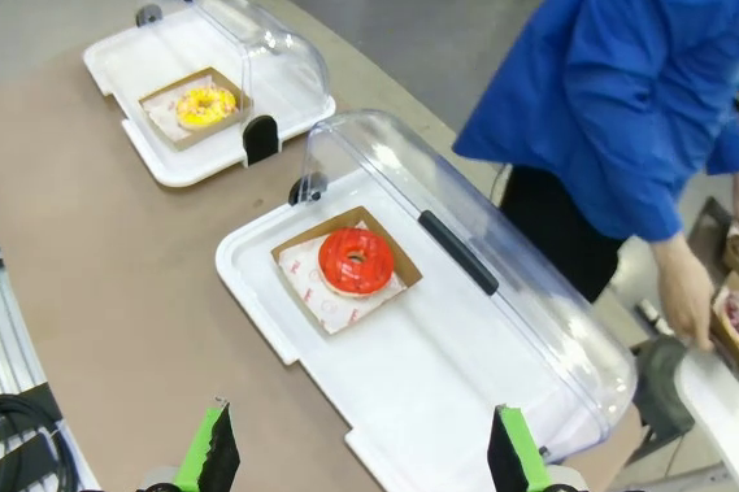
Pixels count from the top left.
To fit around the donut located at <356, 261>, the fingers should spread 3.6 inches.
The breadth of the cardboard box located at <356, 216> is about 5.6 inches.
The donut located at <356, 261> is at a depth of 22.3 inches.
